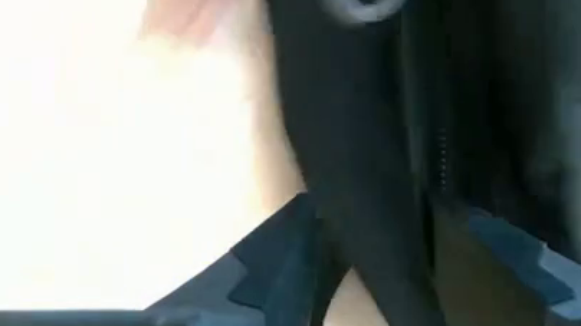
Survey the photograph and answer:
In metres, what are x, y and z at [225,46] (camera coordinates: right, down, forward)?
(-0.024, -0.044, 0.176)

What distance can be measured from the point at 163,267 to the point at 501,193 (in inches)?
4.56

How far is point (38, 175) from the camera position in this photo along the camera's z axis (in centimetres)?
15.8

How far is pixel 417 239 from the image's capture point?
0.146 m

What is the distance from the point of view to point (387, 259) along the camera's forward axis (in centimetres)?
15.1

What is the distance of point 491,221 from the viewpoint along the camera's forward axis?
83 millimetres

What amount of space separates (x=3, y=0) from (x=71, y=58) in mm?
30

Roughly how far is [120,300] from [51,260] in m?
0.025

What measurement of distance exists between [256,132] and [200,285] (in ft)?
0.365

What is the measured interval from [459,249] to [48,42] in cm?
15.2

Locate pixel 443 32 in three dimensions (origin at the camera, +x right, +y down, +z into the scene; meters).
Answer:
(0.051, -0.044, 0.148)

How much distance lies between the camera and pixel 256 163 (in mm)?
171

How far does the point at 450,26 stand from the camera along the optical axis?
148mm

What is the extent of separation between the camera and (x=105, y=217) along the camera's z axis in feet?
0.524

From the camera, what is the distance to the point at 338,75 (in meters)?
0.154

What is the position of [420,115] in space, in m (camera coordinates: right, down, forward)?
(0.042, -0.015, 0.147)

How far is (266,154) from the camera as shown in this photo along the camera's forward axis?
17.2cm

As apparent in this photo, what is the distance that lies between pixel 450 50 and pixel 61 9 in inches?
5.37
